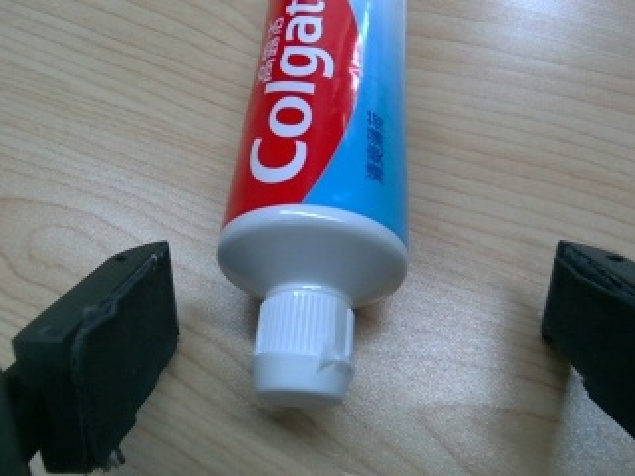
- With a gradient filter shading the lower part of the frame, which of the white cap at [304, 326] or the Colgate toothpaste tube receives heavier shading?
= the white cap
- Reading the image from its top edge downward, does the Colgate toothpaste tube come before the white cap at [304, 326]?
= yes
